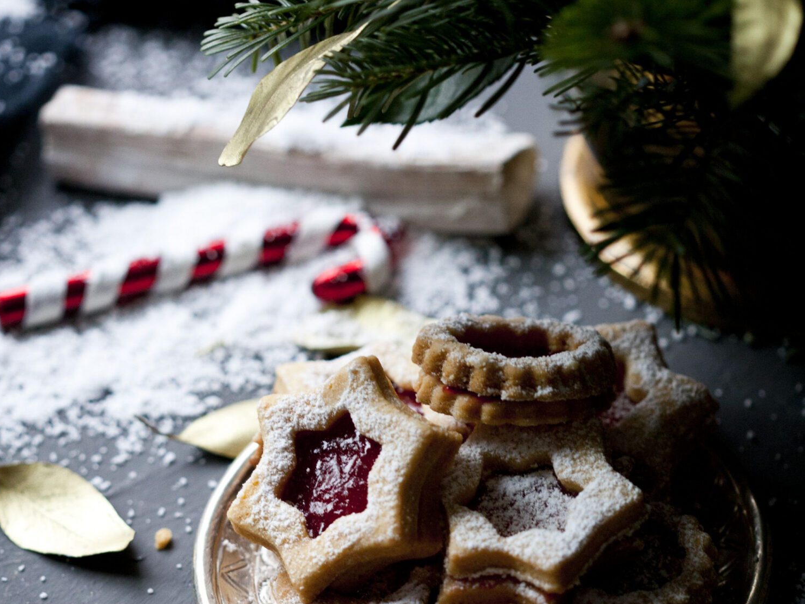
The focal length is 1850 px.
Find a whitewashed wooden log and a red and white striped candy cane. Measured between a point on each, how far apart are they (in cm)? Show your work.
Whitewashed wooden log: pixel (294, 156), depth ≈ 71.3 cm
Red and white striped candy cane: pixel (199, 268), depth ≈ 69.2 cm
Difference across the image ≈ 5.7 cm
Depth difference = 71.3 - 69.2 = 2.1 cm
Distance = sqrt(difference across the image^2 + depth difference^2) = sqrt(5.7^2 + 2.1^2) = 6.1 cm
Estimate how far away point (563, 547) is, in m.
0.518
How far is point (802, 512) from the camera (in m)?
0.583
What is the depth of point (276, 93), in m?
0.528
